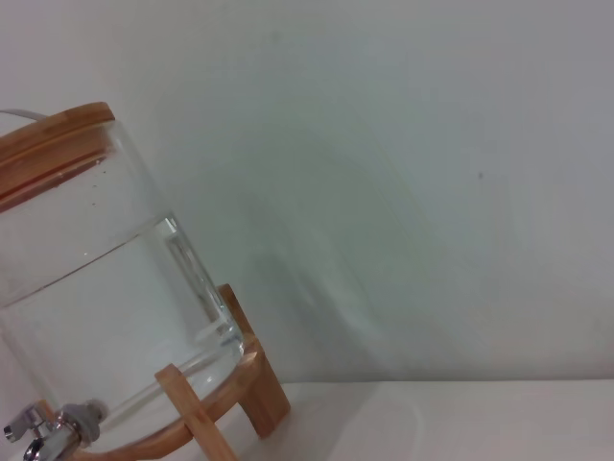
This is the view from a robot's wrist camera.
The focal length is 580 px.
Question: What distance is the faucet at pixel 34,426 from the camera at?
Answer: 393 mm

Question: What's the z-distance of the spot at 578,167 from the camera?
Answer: 362 mm

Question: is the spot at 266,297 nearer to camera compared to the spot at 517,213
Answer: nope

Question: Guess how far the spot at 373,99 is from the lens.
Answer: 418 mm

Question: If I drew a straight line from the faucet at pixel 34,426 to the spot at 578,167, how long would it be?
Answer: 391 mm

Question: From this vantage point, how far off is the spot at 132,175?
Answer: 431 mm

